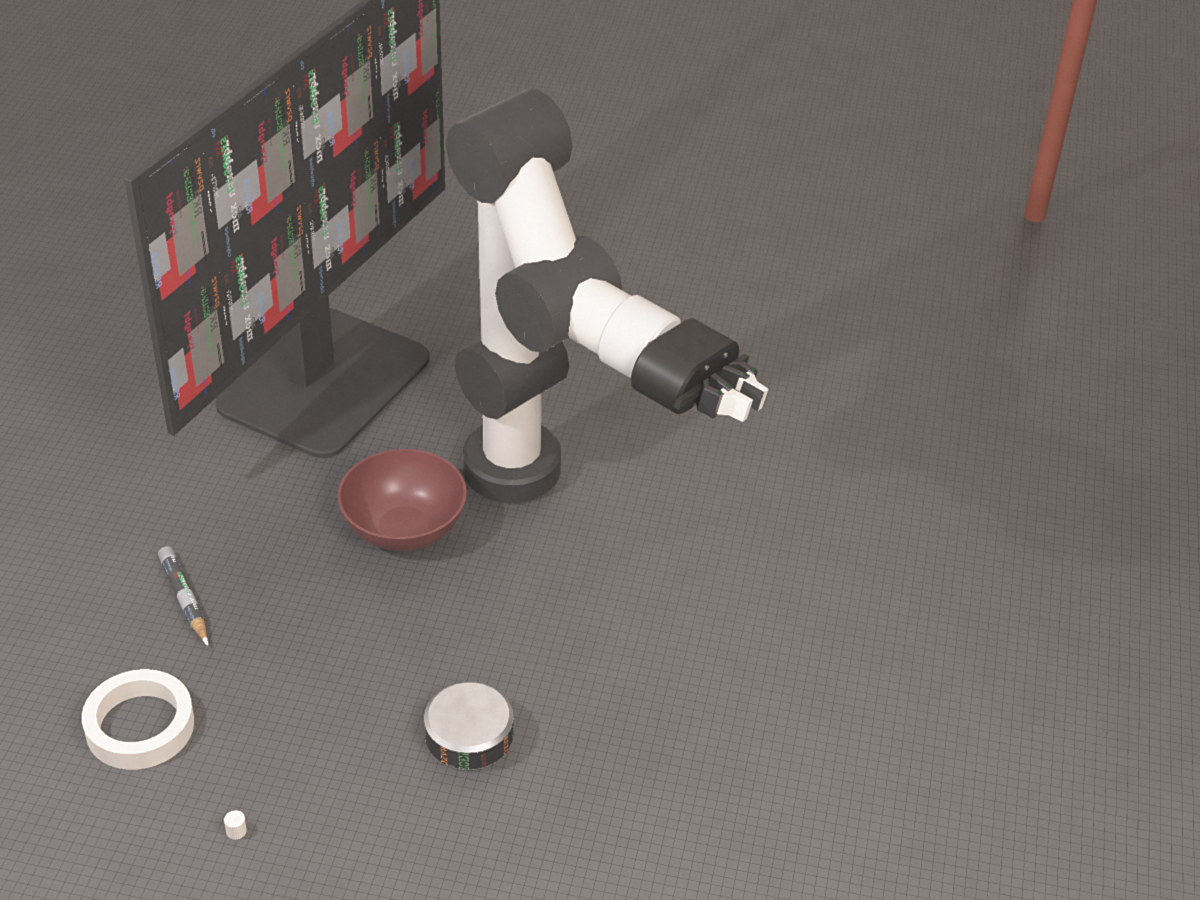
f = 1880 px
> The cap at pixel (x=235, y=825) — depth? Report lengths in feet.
5.6 feet
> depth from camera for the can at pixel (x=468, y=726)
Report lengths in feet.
5.8 feet
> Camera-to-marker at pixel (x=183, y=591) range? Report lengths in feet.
6.3 feet
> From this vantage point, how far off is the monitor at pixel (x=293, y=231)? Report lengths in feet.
6.5 feet
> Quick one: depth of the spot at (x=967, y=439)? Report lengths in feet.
7.0 feet
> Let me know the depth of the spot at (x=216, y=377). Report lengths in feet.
6.4 feet
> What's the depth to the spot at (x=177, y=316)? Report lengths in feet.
6.1 feet
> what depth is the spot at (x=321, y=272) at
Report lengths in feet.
6.8 feet
